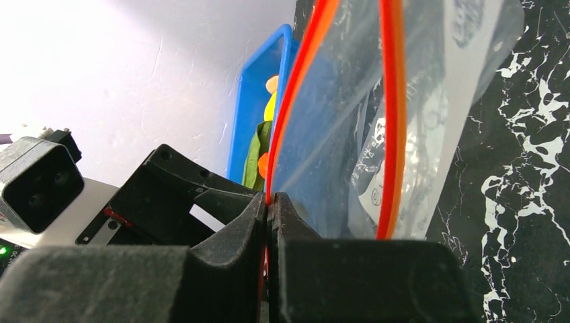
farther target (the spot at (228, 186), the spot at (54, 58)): the spot at (54, 58)
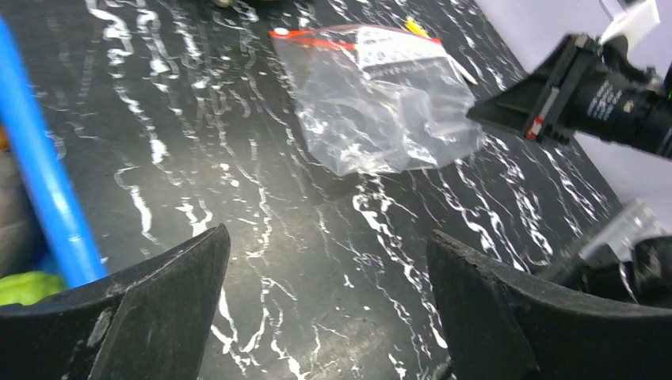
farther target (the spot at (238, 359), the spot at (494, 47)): the spot at (494, 47)
